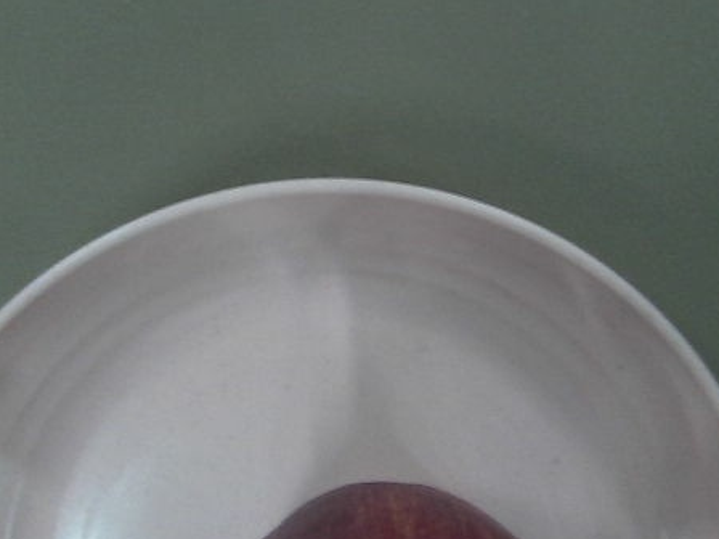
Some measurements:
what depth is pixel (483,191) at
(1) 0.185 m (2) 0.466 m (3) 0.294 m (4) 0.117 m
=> 1
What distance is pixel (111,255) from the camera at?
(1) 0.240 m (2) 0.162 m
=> 2
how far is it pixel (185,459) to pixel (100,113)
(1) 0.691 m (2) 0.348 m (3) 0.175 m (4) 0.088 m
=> 4
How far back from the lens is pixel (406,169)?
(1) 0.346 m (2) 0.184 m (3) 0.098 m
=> 2
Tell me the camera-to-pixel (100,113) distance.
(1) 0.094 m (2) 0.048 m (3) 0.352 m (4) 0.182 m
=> 4
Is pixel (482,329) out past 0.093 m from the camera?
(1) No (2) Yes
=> 2
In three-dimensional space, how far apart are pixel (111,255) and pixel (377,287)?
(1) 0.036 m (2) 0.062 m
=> 2
